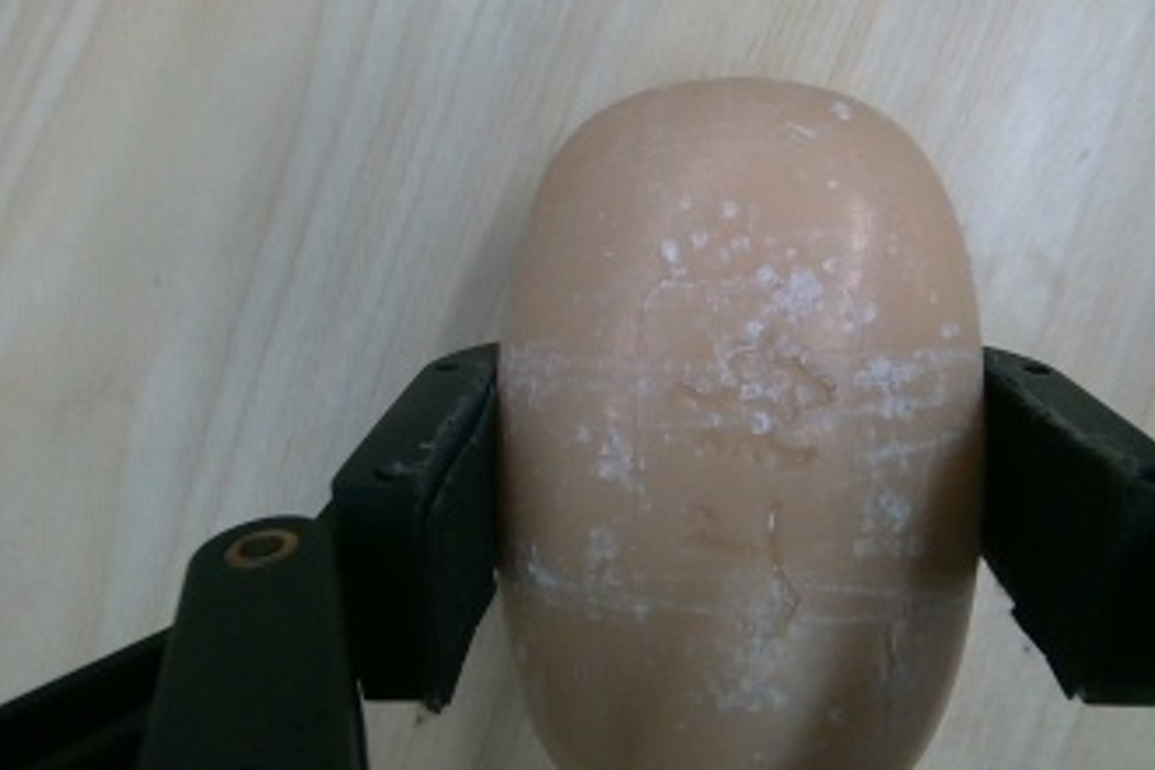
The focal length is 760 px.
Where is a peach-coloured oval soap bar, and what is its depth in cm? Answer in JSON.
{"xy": [743, 369], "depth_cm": 7.4}
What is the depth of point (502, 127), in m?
0.120
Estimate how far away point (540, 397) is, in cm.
7.9
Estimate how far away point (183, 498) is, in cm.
11.8
